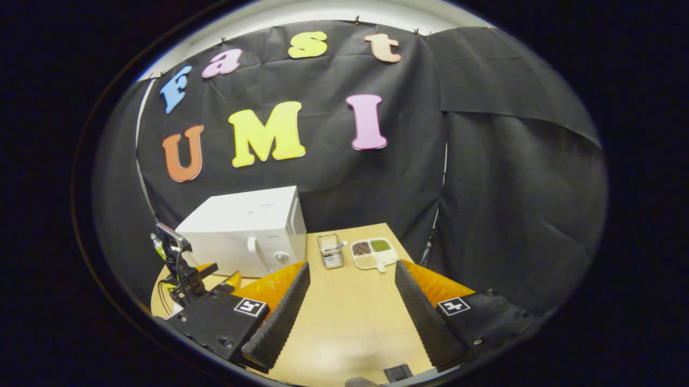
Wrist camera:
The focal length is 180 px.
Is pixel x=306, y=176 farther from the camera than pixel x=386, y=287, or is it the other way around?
pixel x=306, y=176
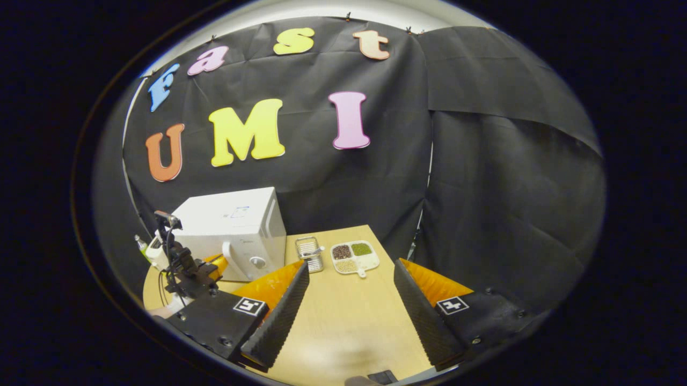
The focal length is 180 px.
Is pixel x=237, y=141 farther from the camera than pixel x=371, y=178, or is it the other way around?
pixel x=371, y=178
